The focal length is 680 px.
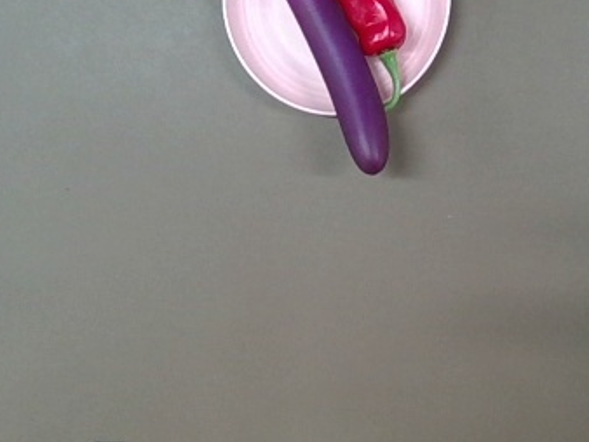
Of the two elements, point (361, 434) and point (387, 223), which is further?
point (361, 434)

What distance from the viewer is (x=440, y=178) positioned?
62.0cm

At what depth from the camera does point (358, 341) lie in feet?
2.17

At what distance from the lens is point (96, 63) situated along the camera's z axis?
2.152 ft

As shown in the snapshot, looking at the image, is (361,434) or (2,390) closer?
(361,434)

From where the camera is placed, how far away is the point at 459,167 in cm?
61.6

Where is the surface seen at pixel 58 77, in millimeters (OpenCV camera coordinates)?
(-220, -135, 664)

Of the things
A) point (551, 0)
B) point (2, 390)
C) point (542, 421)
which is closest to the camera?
point (551, 0)

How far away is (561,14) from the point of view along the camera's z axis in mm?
578

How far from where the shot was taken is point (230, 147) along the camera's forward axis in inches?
25.54

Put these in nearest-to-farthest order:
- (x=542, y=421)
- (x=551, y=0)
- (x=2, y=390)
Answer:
(x=551, y=0)
(x=542, y=421)
(x=2, y=390)

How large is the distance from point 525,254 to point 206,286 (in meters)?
0.31

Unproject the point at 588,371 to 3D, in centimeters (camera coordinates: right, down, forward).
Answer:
(28.6, 14.7, 62.7)

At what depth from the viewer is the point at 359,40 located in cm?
57.4

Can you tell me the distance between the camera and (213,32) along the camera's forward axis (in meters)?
0.63

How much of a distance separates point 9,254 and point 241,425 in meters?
0.29

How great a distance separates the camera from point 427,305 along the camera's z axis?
642 millimetres

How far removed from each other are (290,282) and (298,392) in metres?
0.11

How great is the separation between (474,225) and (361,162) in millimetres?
138

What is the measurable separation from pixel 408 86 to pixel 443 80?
0.132 ft

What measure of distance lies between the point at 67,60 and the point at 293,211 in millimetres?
255

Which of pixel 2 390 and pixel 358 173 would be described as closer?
pixel 358 173

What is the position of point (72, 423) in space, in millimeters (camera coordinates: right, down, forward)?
(-230, 212, 727)
